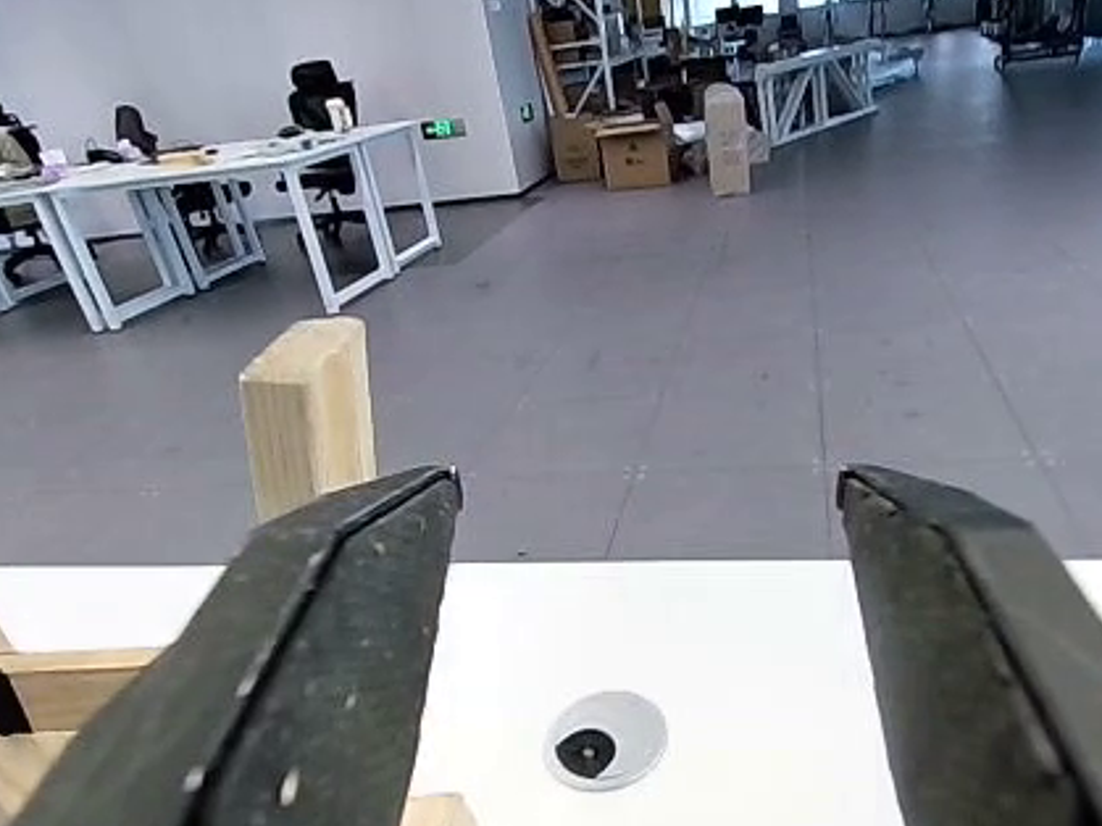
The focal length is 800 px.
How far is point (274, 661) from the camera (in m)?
0.06
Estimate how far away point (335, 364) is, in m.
0.20
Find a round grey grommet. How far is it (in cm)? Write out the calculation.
Position in the image: (603, 745)
Opposite edges: (545, 741), (666, 741)
Span in the image = 666 - 545 = 121 px
Real span ≈ 5.9 cm
Depth = focal length × real span / span in the image = 800 × 5.9 / 121 = 39.0 cm
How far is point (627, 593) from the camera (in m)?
0.48
